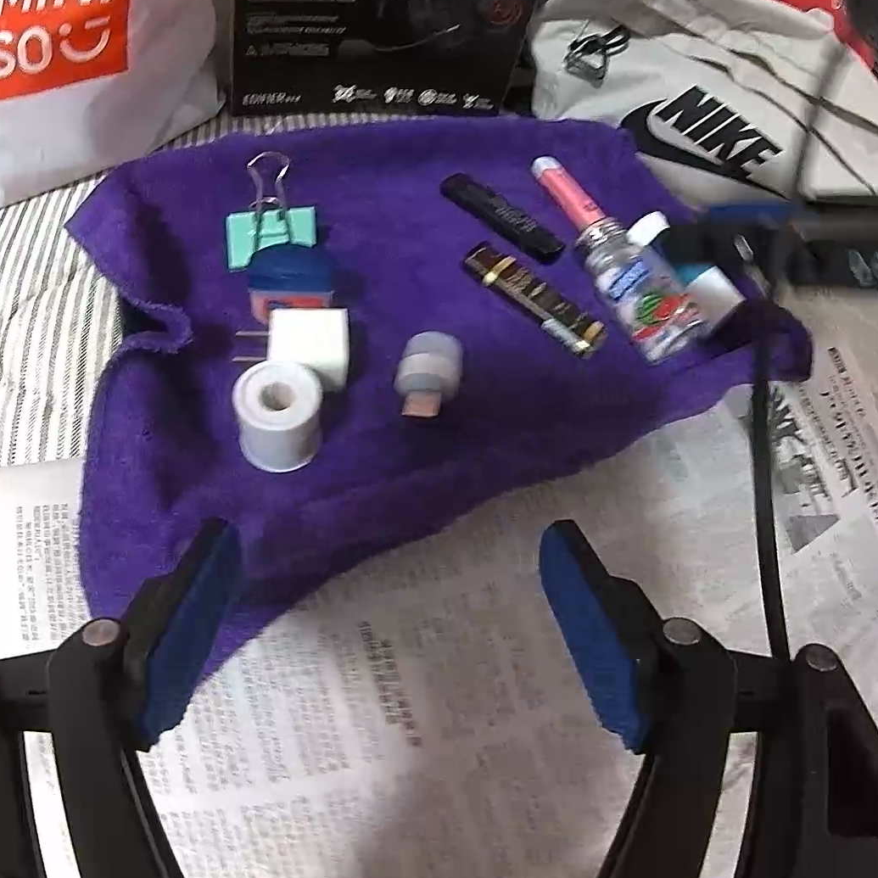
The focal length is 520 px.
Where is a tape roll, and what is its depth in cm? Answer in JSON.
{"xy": [278, 399], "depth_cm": 17.9}
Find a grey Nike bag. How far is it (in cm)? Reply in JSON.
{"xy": [702, 66], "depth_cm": 28.2}
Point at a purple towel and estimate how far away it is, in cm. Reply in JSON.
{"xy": [533, 414], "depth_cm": 22.0}
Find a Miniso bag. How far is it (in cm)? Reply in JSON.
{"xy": [47, 16], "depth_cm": 15.6}
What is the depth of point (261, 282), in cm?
19.9
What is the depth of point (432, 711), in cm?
15.3
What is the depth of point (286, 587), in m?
0.16
